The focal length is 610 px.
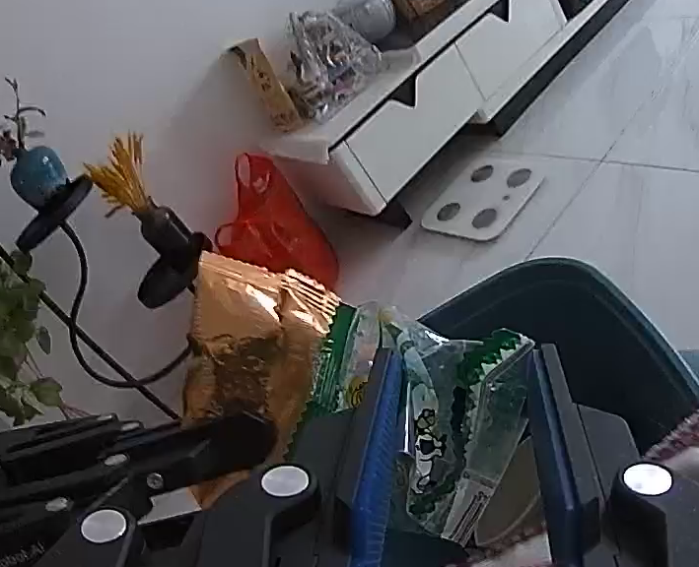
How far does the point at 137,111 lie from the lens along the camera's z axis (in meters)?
1.463

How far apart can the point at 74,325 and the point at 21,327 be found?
0.612ft

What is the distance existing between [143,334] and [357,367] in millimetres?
1547

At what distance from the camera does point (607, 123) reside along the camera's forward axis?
1.448 metres

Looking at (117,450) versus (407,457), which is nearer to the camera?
(407,457)

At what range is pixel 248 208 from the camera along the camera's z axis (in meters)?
1.516

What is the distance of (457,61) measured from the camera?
60.38 inches

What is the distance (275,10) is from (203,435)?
1609 millimetres

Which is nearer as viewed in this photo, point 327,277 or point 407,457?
point 407,457

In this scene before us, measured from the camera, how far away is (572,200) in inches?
51.88

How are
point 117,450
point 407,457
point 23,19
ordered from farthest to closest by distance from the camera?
point 23,19 > point 117,450 > point 407,457

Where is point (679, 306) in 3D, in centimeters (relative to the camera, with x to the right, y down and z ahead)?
(57.5, 5.3, 95.5)

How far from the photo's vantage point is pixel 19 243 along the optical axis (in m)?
1.229

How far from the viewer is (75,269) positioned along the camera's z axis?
1397 millimetres

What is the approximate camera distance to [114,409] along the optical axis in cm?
156.6

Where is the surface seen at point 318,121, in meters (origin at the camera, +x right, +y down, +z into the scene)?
(-0.085, -0.410, 1.516)

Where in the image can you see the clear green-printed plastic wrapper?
(459, 420)

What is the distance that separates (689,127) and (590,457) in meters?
1.457
